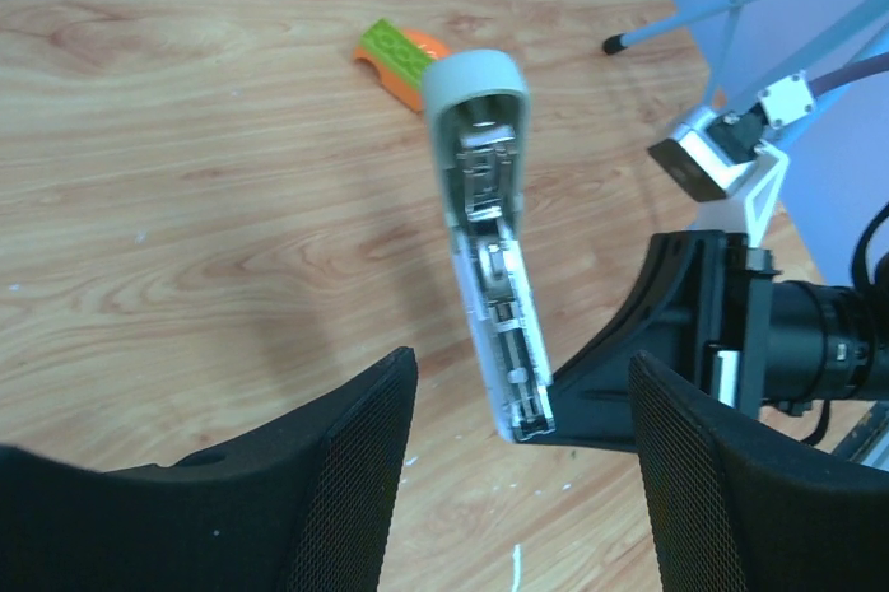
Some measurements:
In this image, the depth of the orange-and-green block @ (395, 50) is roughly 43.6 centimeters.
The orange-and-green block @ (395, 50) lies to the gripper's left.
